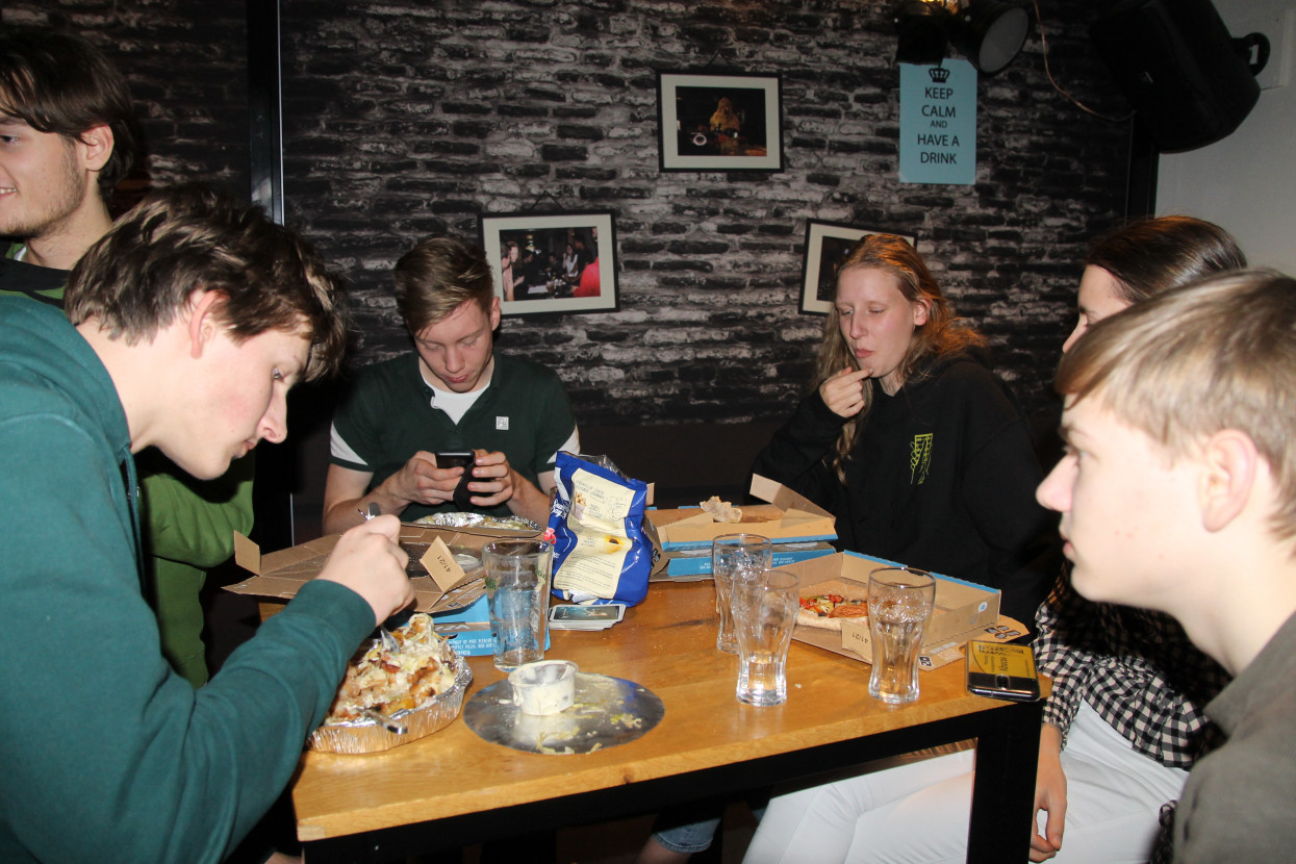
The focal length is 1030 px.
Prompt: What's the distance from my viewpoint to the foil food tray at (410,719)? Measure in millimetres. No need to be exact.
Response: Measured from the camera, the foil food tray at (410,719) is 1042mm away.

